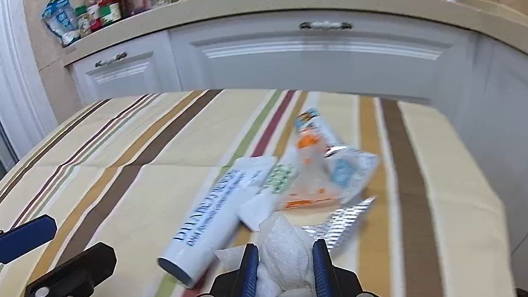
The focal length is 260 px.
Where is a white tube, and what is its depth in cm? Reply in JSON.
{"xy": [211, 224], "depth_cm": 16.1}
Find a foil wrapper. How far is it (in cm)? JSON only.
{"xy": [341, 224], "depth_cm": 16.2}
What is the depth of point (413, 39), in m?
0.498
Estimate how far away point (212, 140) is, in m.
0.289
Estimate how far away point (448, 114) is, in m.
0.623
